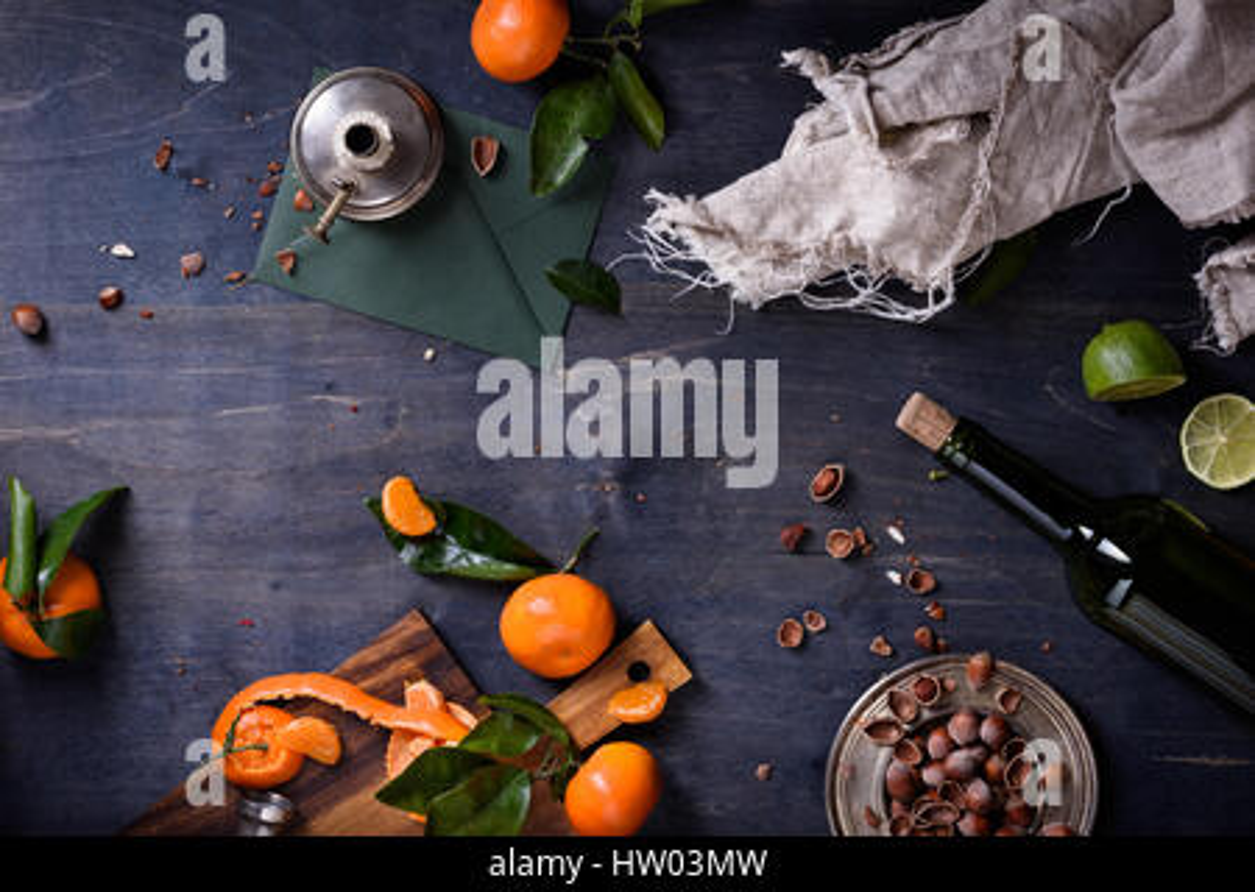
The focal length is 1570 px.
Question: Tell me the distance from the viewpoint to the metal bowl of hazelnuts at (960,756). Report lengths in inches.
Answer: 32.0 inches

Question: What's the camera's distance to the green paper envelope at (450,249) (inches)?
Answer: 33.8 inches

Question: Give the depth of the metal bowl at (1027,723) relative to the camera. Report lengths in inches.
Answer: 32.6 inches

